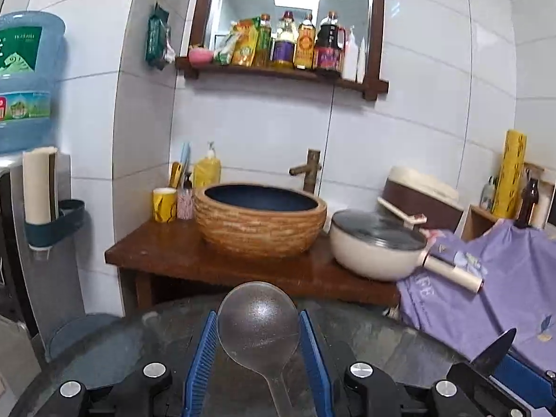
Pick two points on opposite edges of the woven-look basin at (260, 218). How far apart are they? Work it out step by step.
Physical span: about 34.4 cm
Opposite edges: (193, 215), (322, 228)
Apparent span = sqrt((322 - 193)^2 + (228 - 215)^2) = 130 px
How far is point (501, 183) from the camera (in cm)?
82.8
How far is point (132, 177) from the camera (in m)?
0.802
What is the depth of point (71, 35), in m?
0.543
